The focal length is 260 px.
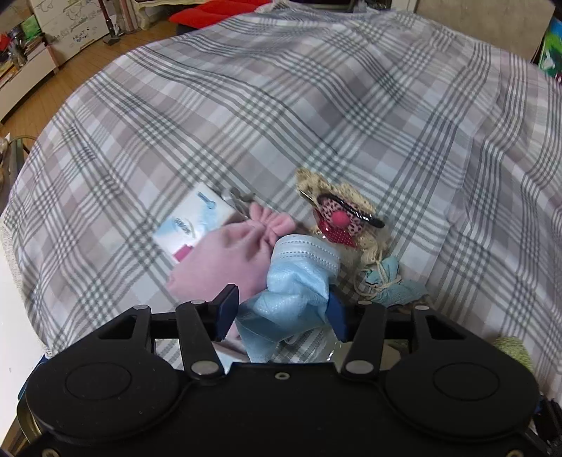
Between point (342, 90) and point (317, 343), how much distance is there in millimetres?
291

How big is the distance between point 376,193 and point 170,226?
20.4 centimetres

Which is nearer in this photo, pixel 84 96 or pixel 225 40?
pixel 84 96

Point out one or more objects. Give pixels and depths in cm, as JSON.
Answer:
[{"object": "pink drawstring pouch", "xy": [224, 256], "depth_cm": 18.5}, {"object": "white tissue pack", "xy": [193, 225], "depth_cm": 22.1}, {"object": "black hair clip", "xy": [372, 220], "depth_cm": 18.9}, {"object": "light blue face mask", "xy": [299, 281], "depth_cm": 15.1}, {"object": "checked bedspread", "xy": [316, 105], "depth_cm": 28.3}, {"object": "red spotted dress", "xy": [337, 218], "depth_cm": 20.2}]

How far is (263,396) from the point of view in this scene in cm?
5.2

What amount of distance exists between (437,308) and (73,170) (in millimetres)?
465

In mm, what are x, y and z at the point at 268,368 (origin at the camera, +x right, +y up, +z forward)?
(-4, -36, 62)

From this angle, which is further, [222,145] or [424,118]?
[424,118]

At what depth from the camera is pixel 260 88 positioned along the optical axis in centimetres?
27.9

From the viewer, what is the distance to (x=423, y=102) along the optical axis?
1.050ft

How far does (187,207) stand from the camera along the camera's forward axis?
0.227 m

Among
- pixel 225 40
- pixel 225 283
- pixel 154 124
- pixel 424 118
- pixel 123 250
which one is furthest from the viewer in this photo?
pixel 225 40

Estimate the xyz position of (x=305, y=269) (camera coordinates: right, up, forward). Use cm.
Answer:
(1.3, -2.3, 15.4)

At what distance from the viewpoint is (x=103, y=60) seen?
1230 millimetres

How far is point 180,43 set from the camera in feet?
1.236

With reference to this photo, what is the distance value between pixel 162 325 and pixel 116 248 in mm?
201

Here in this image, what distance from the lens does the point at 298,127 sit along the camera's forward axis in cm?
27.7

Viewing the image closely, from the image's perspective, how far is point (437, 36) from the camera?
1.189 ft
